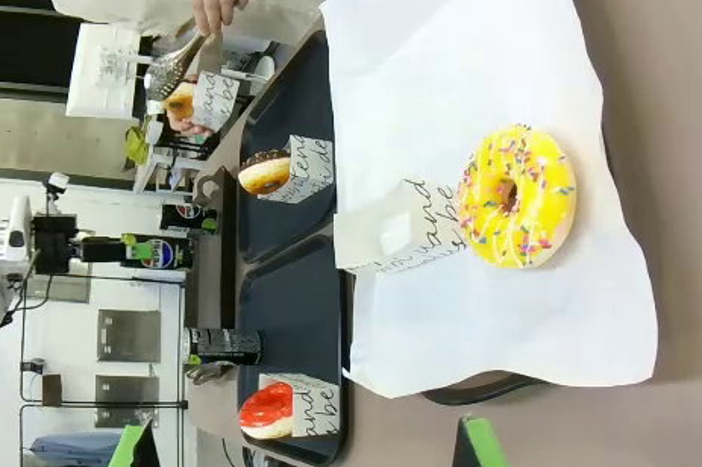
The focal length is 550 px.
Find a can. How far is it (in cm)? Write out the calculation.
Position in the image: (206, 347)
Edges: (184, 346), (261, 346)
Size in pixels = 261 - 184 = 77 px
True size ≈ 11.3 cm
Distance = focal length · true size / size in pixels = 550 · 11.3 / 77 = 80.7 cm
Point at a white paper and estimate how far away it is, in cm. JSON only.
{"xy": [457, 34], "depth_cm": 41.0}
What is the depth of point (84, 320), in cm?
420.9
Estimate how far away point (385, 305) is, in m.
0.48
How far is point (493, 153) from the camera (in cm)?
33.4
